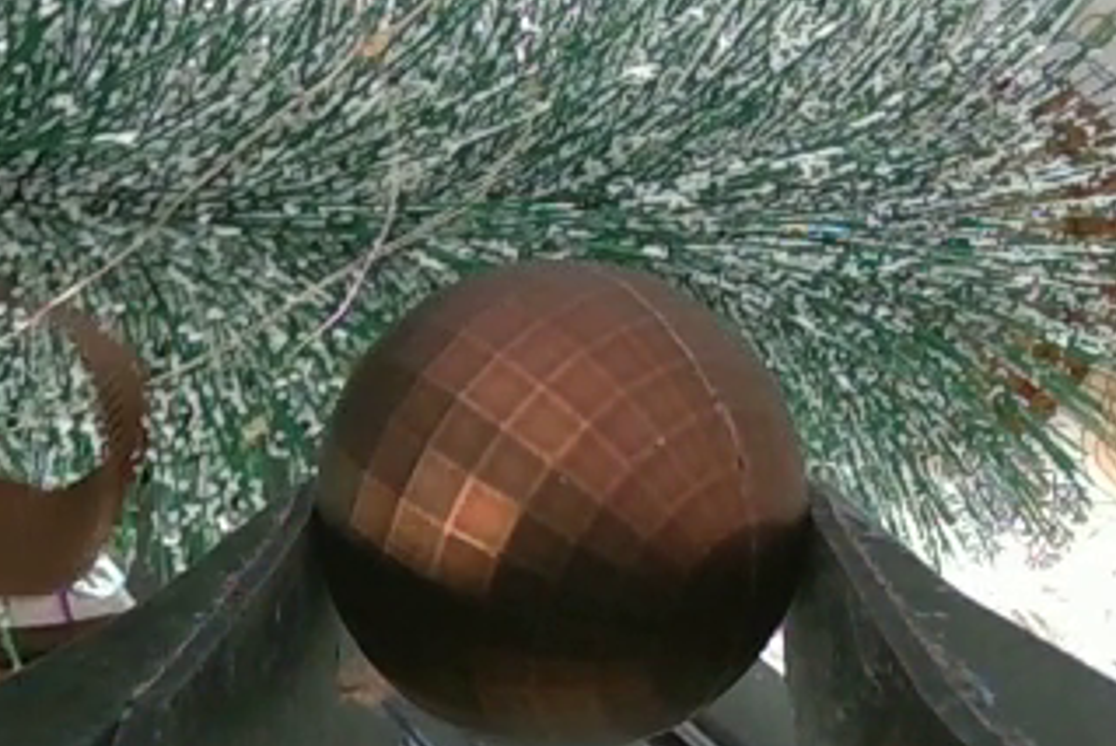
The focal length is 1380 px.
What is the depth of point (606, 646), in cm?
11.9
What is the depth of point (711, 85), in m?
0.197
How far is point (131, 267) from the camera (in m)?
0.173
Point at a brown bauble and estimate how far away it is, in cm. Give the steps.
Pixel: (568, 471)
Opposite edges: (316, 506), (809, 506)
Apparent size = 809 − 316 = 493 px
Actual size ≈ 4.6 cm
Distance = focal length × actual size ÷ apparent size = 1380 × 4.6 ÷ 493 = 12.9 cm
